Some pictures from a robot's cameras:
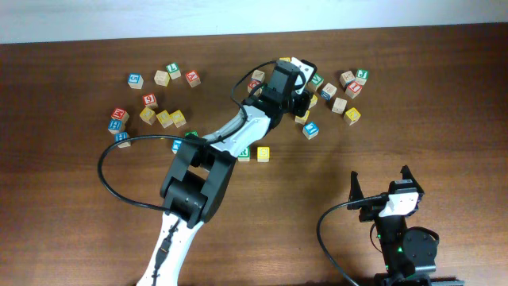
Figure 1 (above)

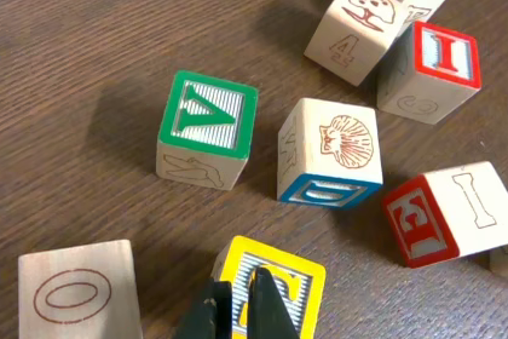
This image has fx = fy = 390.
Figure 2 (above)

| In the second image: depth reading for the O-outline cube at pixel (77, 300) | 104 mm |
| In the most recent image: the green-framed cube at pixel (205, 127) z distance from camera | 133 mm |
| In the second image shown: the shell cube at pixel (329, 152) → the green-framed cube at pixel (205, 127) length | 44 mm |
